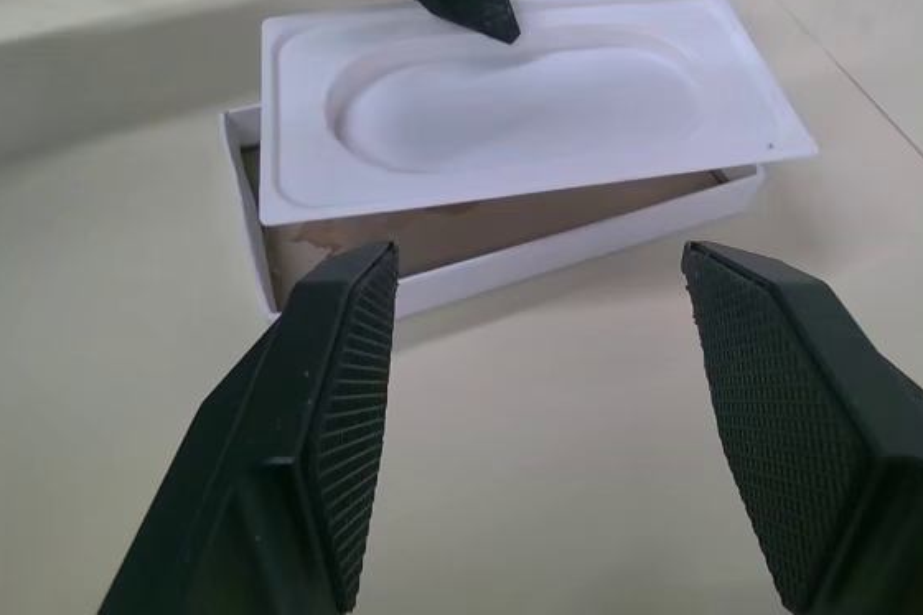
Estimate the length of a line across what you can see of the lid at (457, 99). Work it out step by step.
Actual size ~ 17.0 cm
Endpoints: (263, 123), (763, 63)
Apparent size = sqrt((763 - 263)**2 + (123 - 63)**2) = 504 px
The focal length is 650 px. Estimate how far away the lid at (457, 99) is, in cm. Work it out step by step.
Depth = focal length * actual size / apparent size = 650 * 17.0 / 504 = 21.9 cm
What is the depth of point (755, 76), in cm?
22.3
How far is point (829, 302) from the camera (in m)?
0.073
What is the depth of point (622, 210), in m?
0.219
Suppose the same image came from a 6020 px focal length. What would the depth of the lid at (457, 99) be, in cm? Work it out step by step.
Depth = focal length * actual size / apparent size = 6020 * 17.0 / 504 = 203.1 cm
